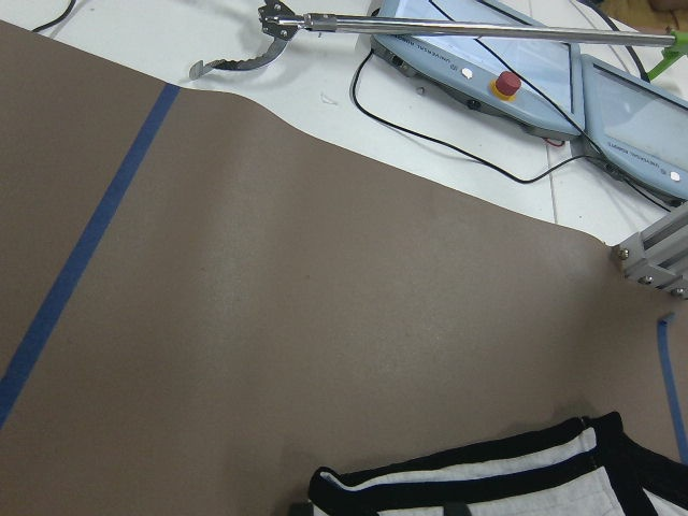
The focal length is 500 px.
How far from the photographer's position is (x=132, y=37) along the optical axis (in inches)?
19.76

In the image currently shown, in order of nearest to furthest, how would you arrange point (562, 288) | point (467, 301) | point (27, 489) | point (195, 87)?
point (27, 489) < point (467, 301) < point (562, 288) < point (195, 87)

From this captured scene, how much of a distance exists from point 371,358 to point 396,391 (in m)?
0.023

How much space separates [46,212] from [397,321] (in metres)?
0.208

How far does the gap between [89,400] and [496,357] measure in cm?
23.4

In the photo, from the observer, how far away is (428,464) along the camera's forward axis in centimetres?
27.1

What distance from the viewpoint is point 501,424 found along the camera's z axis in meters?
0.300

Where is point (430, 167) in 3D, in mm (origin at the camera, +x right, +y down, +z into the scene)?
(95, -104, 554)

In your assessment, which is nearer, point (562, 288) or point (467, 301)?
point (467, 301)

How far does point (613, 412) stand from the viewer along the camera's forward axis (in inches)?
12.51

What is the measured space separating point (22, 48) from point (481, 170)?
45.0cm

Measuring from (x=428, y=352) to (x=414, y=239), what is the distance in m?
0.083

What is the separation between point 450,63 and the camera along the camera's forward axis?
610 millimetres

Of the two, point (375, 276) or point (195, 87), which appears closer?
point (375, 276)

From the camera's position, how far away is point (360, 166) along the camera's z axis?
36.6 centimetres

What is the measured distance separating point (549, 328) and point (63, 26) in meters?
0.514

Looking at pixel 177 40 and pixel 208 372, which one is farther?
pixel 177 40

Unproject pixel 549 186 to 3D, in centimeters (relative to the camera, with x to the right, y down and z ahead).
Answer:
(24.9, -9.0, 60.7)

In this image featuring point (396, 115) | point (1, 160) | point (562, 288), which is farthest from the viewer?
point (396, 115)

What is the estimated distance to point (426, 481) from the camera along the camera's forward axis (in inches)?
10.33

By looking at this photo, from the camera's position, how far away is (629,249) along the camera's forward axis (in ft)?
1.297

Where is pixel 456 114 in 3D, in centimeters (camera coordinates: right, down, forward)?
(13.7, -18.0, 61.5)

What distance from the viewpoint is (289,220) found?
321 millimetres
